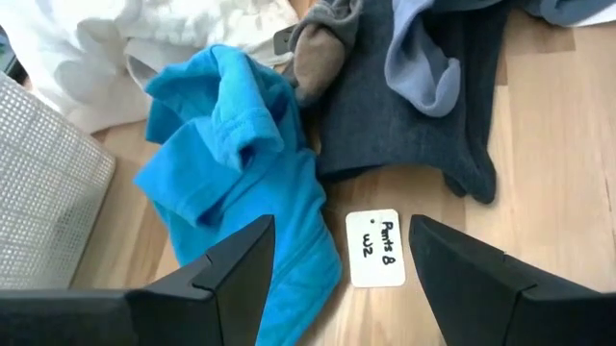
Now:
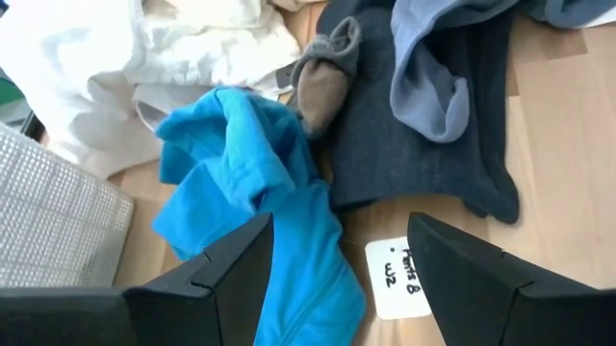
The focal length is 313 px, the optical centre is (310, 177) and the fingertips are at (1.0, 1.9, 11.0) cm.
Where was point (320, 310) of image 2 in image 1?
[297, 271]
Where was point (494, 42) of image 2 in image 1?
[488, 32]
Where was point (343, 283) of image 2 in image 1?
[321, 247]
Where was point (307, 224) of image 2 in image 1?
[291, 189]
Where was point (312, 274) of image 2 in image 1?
[292, 236]
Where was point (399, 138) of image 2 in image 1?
[390, 109]
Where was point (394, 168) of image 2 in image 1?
[382, 138]
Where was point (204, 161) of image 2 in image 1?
[193, 120]
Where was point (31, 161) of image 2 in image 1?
[10, 101]
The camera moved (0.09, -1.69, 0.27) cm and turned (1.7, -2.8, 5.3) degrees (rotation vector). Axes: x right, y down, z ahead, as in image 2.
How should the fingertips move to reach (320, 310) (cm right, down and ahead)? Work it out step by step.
Same point in image 1: (297, 271)
Lens distortion: small
Corrected for the turn = (297, 271) rotated by (-1.7, 2.8, -5.3) degrees = (321, 281)
Parallax in y = 281 - 310 = -29 px
Pixels from centre = 281 - 177 = 104 px
Depth = (focal length × move down - pixels from centre × move ahead) / parallax = (313 × (-1.69) - 104 × 0.27) / (-29) = (-528.97 - 28.08) / (-29) = -557.05 / (-29) = 19.2 cm
Right of the camera = (x - centre x) × depth / focal length = (320 - 310) × 19.2 / 313 = 0.6 cm
Down from the camera = (y - centre y) × depth / focal length = (310 - 177) × 19.2 / 313 = 8.2 cm
From the fingertips = (right, down, depth) - fingertips = (0.6, 8.2, 19.2) - (1.0, 1.9, 11.0) = (-0.4, 6.3, 8.2) cm
Between the fingers? no
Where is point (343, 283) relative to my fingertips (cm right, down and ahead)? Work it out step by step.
Same point in image 1: (321, 247)
Lens distortion: small
Corrected for the turn = (321, 247) rotated by (-1.7, 2.8, -5.3) degrees = (343, 255)
Parallax in y = 255 - 283 = -28 px
Pixels from centre = 255 - 177 = 78 px
Depth = (focal length × move down - pixels from centre × move ahead) / parallax = (313 × (-1.69) - 78 × 0.27) / (-28) = (-528.97 - 21.06) / (-28) = -550.03 / (-28) = 19.6 cm
Right of the camera = (x - centre x) × depth / focal length = (343 - 310) × 19.6 / 313 = 2.1 cm
Down from the camera = (y - centre y) × depth / focal length = (283 - 177) × 19.6 / 313 = 6.6 cm
From the fingertips = (right, down, depth) - fingertips = (2.1, 6.6, 19.6) - (1.0, 1.9, 11.0) = (1.1, 4.7, 8.6) cm
Between the fingers? no
